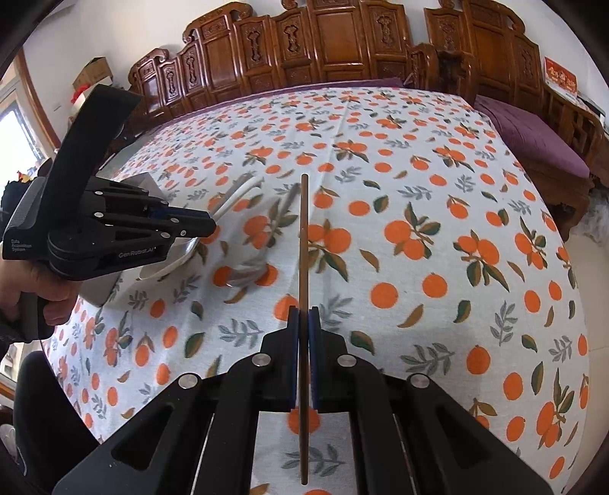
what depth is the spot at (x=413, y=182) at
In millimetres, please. 228
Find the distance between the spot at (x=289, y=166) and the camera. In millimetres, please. 289
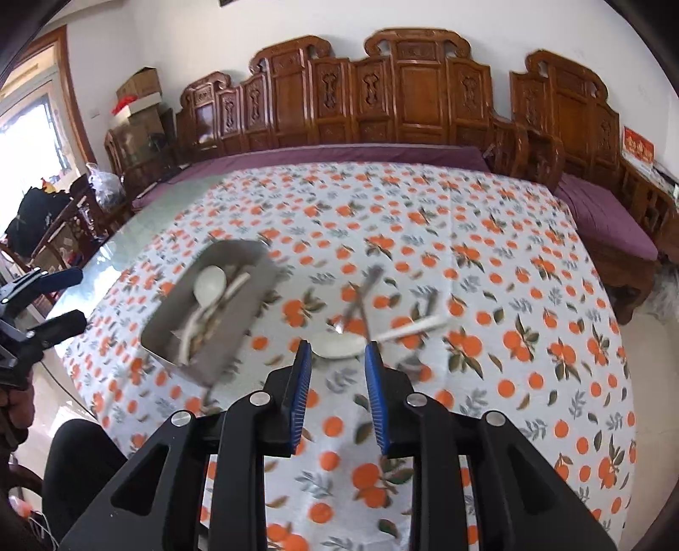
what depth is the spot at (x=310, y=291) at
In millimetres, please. 354
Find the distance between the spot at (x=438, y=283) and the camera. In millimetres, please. 333
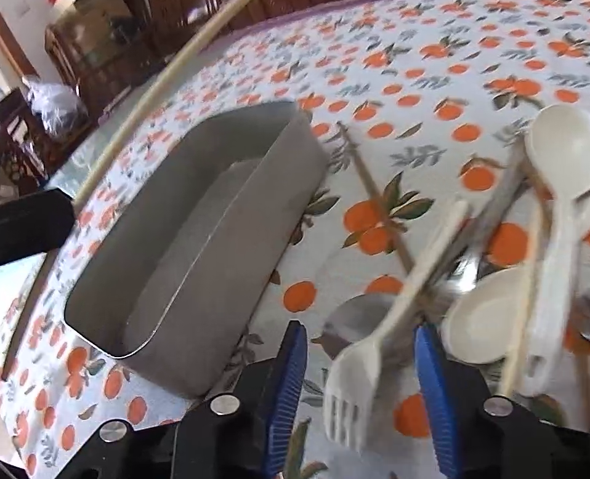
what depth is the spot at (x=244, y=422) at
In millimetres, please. 78
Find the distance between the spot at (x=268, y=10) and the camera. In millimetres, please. 1368
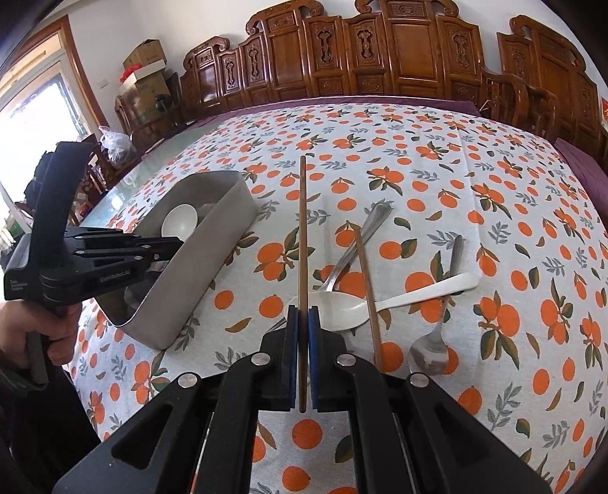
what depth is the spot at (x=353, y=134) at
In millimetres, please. 372
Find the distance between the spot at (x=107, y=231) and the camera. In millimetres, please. 170
